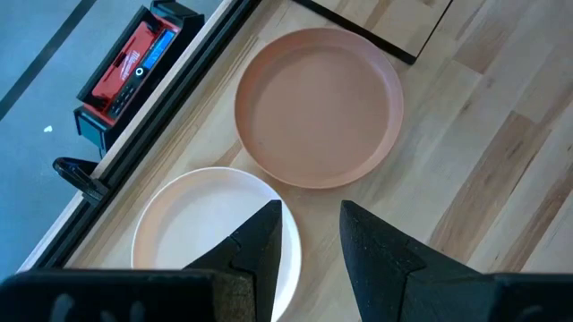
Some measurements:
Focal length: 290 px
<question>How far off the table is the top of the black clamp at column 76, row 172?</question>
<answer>38 mm</answer>
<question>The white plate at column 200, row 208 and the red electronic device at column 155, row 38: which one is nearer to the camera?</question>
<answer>the white plate</answer>
